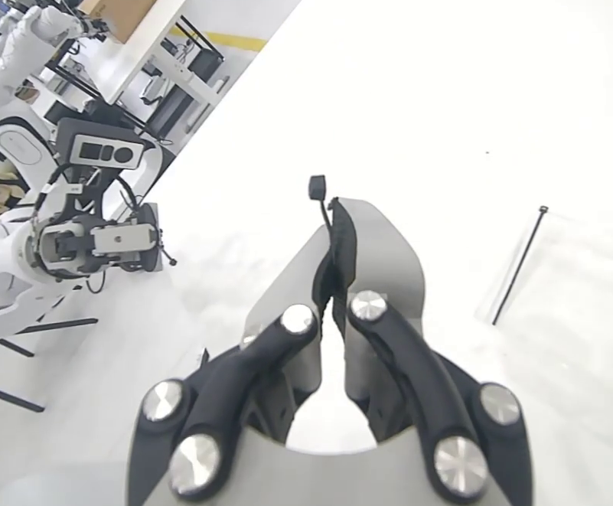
Looking through the camera, point (149, 99) is about 255.8 cm away.
The depth of point (181, 207) is 61.7 cm.
Ranking point (225, 55) and point (490, 155) by depth, the farther comes out as point (225, 55).
distance from point (490, 155) to point (112, 401) is roughly 199.8 cm
